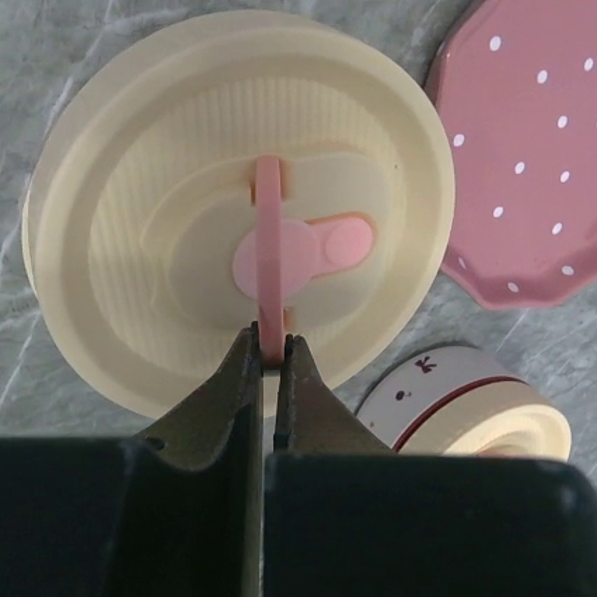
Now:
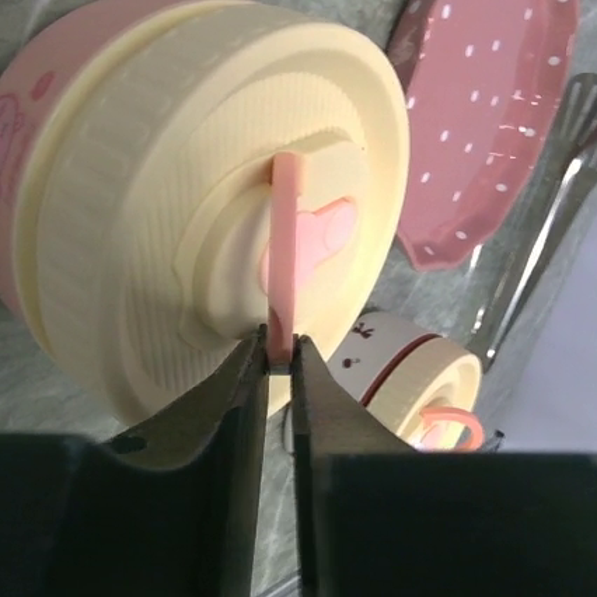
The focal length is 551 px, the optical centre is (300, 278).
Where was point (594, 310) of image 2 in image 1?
out of view
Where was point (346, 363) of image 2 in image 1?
[399, 396]
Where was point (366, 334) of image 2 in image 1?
[427, 368]
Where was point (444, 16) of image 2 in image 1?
[493, 48]
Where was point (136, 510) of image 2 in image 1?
on the gripper
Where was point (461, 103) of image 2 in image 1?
[542, 131]
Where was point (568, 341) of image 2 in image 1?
out of view
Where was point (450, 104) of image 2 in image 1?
[522, 134]
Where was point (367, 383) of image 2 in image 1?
[412, 417]
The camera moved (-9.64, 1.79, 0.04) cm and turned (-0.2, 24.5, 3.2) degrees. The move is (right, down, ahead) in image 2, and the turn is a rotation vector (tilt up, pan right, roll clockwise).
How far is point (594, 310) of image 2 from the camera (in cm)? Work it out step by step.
Match in image 1: out of view, so can't triangulate
Depth: about 74.8 cm
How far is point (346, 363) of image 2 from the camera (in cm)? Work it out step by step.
Match in image 1: (399, 396)
Lens distortion: small
Without the rotation = (399, 396) rotated by (0.2, -24.5, -3.2) degrees = (166, 396)
Disparity in x = 166 - 346 = -180 px
Pixels from centre = 166 - 300 = -134 px
Depth = (focal length * move right - pixels from centre * move ahead) / disparity = (551 * (-9.64) - (-134) * 0.04) / (-180) = (-5311.64 - (-5.36)) / (-180) = -5306.28 / (-180) = 29.5 cm
